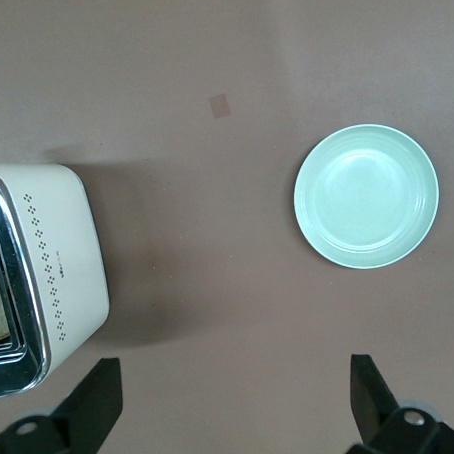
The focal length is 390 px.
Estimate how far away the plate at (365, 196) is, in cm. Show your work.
Real size ~ 19.9 cm
Edges: (301, 229), (431, 164)
Size in pixels = sqrt((431 - 301)**2 + (229 - 164)**2) = 145 px
Depth = focal length * real size / size in pixels = 390 * 19.9 / 145 = 53.5 cm
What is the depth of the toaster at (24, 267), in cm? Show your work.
Real size ~ 24.5 cm
Edges: (24, 165), (24, 390)
Size in pixels = 390 - 165 = 225 px
Depth = focal length * real size / size in pixels = 390 * 24.5 / 225 = 42.5 cm
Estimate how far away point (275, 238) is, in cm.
56.2
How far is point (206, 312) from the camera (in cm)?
57.7
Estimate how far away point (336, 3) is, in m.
0.522
